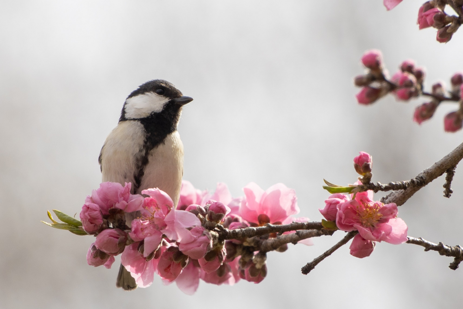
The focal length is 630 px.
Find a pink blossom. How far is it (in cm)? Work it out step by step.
Pixel: (372, 220)
Opposite edges: (338, 208), (406, 231)
Size in pixels = sqrt((406 - 338)^2 + (231 - 208)^2) = 72 px
Real size: about 3.4 cm
Depth = focal length * real size / size in pixels = 630 * 3.4 / 72 = 29.8 cm
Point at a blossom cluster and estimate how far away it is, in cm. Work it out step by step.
Pixel: (184, 232)
Opposite edges: (87, 232), (309, 240)
Size in pixels = sqrt((309 - 87)^2 + (240 - 232)^2) = 222 px
Real size: about 10.9 cm
Depth = focal length * real size / size in pixels = 630 * 10.9 / 222 = 30.9 cm
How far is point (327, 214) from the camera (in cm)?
29.2
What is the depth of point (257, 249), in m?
0.34
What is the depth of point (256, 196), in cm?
35.6
